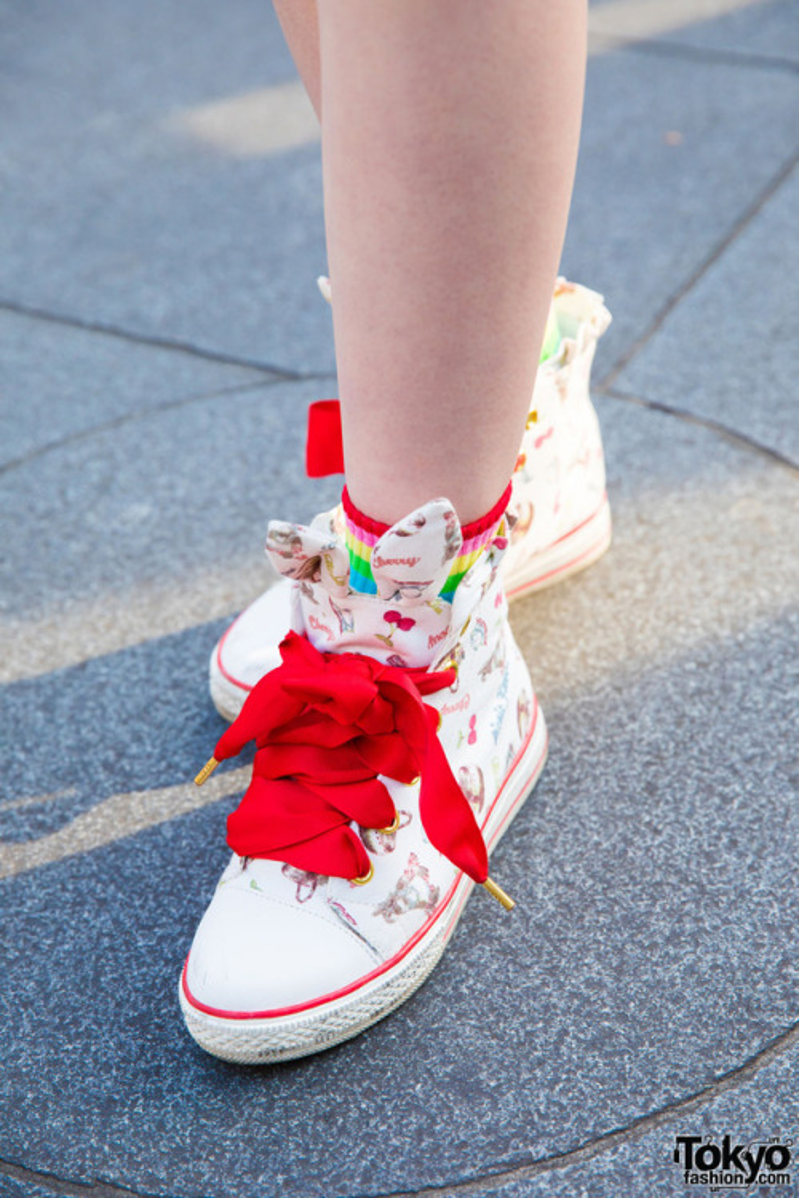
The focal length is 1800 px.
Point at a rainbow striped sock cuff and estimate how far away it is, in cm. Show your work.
Position in the image: (374, 531)
Opposite edges: (347, 550), (496, 534)
Apparent span = sqrt((496 - 347)^2 + (550 - 534)^2) = 150 px
Actual span: about 6.4 cm
Depth = focal length * actual span / apparent span = 1800 * 6.4 / 150 = 76.8 cm
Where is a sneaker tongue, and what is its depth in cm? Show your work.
Position in the image: (395, 577)
Opposite edges: (275, 567), (440, 588)
Apparent span = sqrt((440 - 275)^2 + (588 - 567)^2) = 166 px
Actual span: about 7.0 cm
Depth = focal length * actual span / apparent span = 1800 * 7.0 / 166 = 75.9 cm
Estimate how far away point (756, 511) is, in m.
1.07
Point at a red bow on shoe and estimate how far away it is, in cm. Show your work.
Position in the image: (344, 764)
Opposite edges: (238, 716), (478, 828)
Apparent span = sqrt((478 - 238)^2 + (828 - 716)^2) = 265 px
Actual span: about 11.5 cm
Depth = focal length * actual span / apparent span = 1800 * 11.5 / 265 = 78.1 cm
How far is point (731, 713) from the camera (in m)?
0.93
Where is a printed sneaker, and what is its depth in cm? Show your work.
Position in the image: (361, 793)
Opposite edges: (270, 1061), (453, 510)
Apparent span = sqrt((453 - 270)^2 + (1061 - 510)^2) = 581 px
Actual span: about 25.2 cm
Depth = focal length * actual span / apparent span = 1800 * 25.2 / 581 = 78.1 cm
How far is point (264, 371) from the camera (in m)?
1.25
